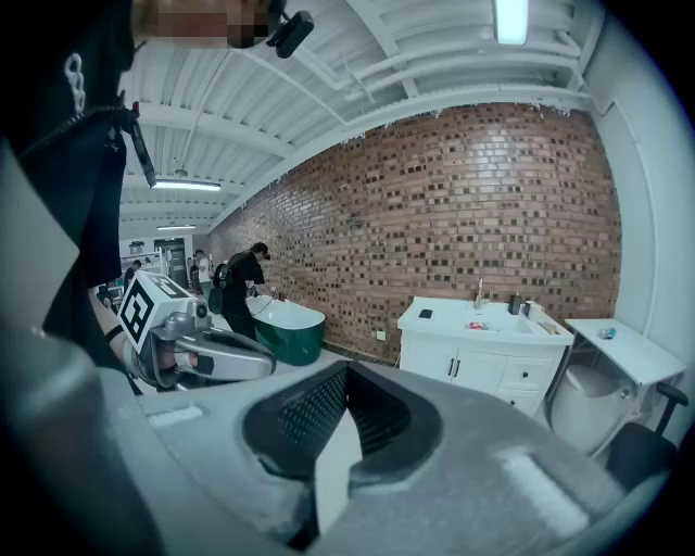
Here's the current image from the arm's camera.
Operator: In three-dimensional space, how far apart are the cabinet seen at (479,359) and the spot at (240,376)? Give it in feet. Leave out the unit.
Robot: 3.6
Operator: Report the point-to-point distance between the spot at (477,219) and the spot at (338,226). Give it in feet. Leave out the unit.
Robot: 4.2
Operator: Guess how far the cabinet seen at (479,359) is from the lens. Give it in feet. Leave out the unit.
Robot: 2.4
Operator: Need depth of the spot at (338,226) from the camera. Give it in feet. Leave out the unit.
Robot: 5.5
